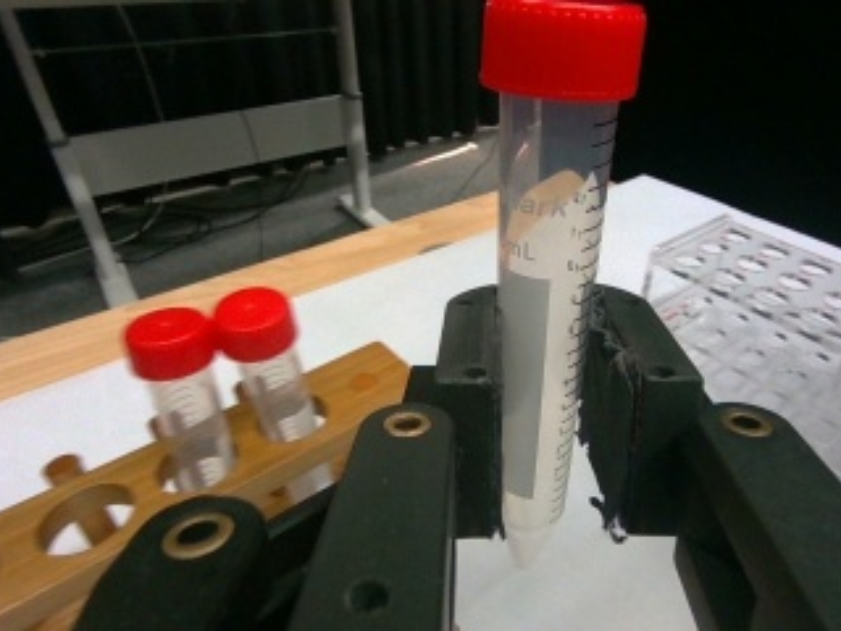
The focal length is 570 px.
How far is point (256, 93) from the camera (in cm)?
188.8
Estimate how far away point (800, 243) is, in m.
0.472
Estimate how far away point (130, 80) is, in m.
1.633
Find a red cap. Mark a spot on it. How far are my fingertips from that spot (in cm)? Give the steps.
Where the fingertips would meet: at (537, 354), depth ≈ 11.4 cm
Red cap: at (563, 46), depth ≈ 6.2 cm
Forward = object depth − fingertip depth = 6.2 − 11.4 = -5.2 cm
Right of the fingertips ≈ -0.1 cm
Down from the fingertips ≈ -3.7 cm
Straight-line distance = √(forward² + right² + down²) = √((-5.2)² + (-0.1)² + (-3.7)²) = 6.4 cm
